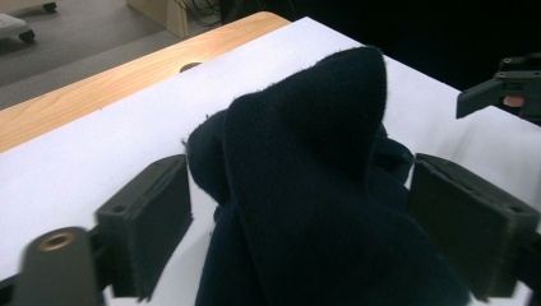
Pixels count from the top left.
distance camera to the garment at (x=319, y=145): 4.1 in
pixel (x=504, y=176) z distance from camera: 12.3 in
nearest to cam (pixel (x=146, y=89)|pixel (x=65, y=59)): pixel (x=146, y=89)
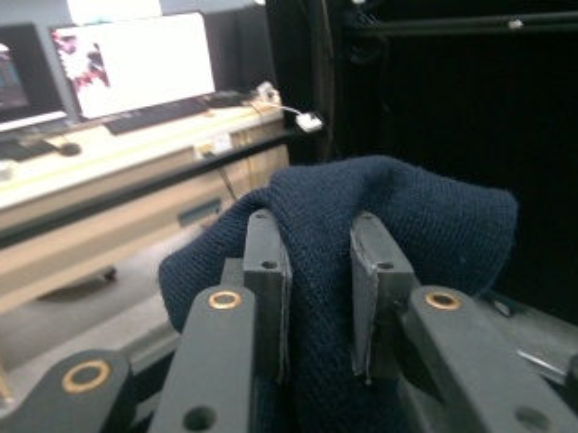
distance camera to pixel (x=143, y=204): 58.9 in
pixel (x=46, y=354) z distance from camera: 59.7 in
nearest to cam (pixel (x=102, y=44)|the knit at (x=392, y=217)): the knit at (x=392, y=217)
